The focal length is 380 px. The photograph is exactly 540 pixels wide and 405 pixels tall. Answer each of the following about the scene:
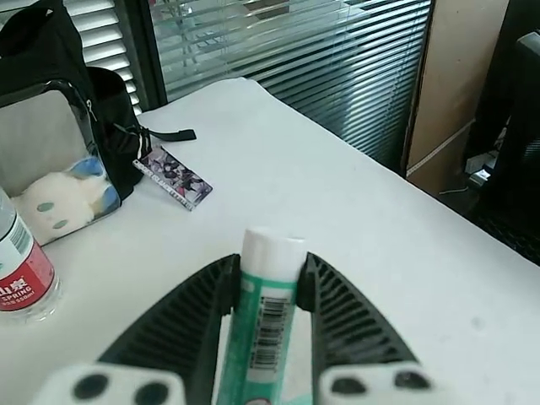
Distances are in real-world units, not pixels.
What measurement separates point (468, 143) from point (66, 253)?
1.292m

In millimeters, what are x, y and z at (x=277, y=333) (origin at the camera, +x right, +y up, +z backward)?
(0, -46, -133)

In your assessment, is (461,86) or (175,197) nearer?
(175,197)

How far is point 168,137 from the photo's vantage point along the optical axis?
59.7 centimetres

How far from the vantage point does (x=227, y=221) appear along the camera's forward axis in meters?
0.487

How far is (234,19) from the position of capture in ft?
2.280

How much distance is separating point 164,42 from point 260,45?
20.3 centimetres

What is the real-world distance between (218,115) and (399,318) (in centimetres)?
43.6

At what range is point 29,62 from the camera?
0.363 metres

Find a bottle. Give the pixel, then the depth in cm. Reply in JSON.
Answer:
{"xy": [21, 270], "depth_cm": 33.8}

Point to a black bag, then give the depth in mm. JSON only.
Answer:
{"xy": [68, 110], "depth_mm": 393}

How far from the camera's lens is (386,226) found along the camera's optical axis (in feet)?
1.582

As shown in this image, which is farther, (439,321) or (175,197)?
(175,197)

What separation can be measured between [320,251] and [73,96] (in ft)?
1.032

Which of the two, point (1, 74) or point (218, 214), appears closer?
point (1, 74)

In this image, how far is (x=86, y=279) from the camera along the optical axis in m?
0.424

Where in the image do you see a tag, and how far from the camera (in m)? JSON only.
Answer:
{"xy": [173, 177], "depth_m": 0.510}

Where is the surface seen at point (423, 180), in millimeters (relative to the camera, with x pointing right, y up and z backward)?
(478, 75, -1259)

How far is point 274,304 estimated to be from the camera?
132 mm

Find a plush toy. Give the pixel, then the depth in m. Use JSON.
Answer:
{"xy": [63, 203], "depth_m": 0.425}

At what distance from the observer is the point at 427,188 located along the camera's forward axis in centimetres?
132.0
